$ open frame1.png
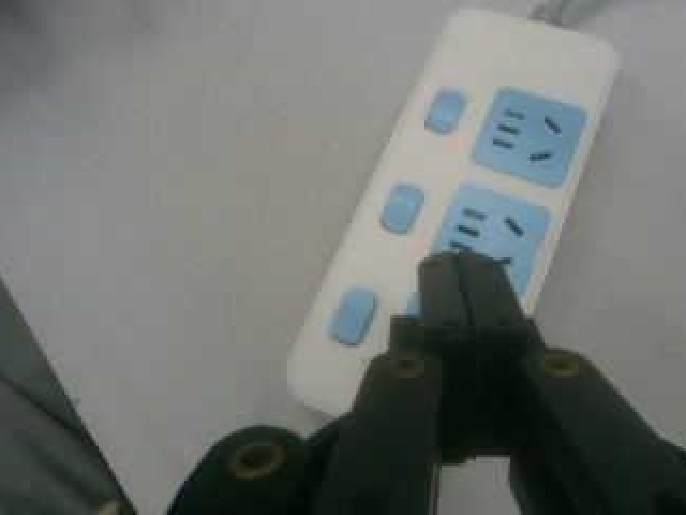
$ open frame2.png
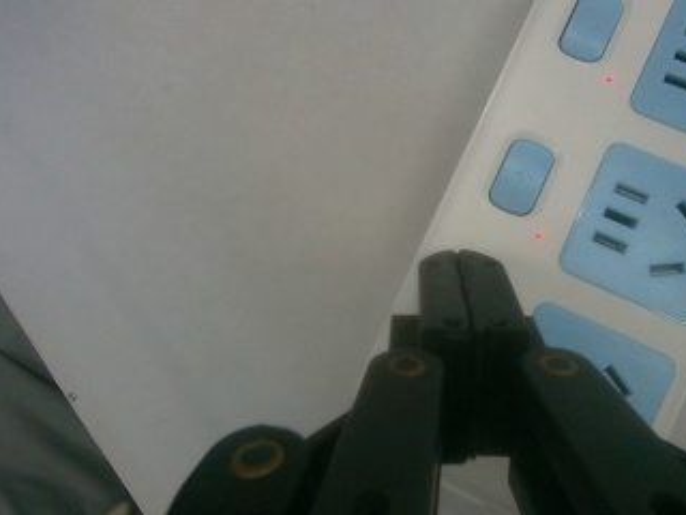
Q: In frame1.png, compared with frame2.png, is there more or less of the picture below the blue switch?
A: less
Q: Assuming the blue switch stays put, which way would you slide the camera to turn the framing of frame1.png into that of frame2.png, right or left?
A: left
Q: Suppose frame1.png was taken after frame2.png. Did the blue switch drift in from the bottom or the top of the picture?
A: the top
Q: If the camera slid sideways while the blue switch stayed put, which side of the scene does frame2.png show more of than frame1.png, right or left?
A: left
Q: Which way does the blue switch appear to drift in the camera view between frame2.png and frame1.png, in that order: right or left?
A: left
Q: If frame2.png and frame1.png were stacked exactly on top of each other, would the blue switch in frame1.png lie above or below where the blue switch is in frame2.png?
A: below
